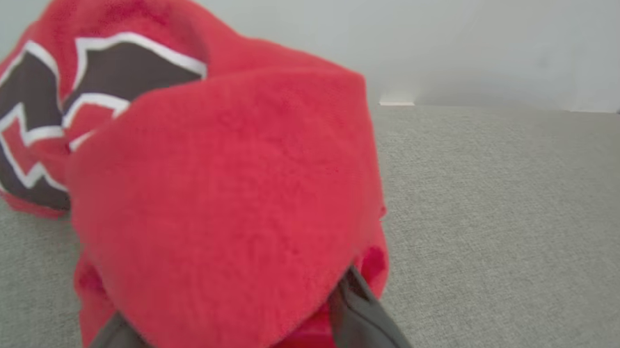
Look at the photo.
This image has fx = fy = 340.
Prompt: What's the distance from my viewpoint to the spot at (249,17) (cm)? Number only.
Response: 41.8

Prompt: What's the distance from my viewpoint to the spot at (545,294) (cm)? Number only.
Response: 18.0

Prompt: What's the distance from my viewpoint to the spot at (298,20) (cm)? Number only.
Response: 44.3

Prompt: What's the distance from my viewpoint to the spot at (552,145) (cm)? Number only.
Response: 28.1

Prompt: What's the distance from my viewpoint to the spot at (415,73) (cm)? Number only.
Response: 56.6

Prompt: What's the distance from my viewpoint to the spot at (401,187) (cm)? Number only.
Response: 20.7

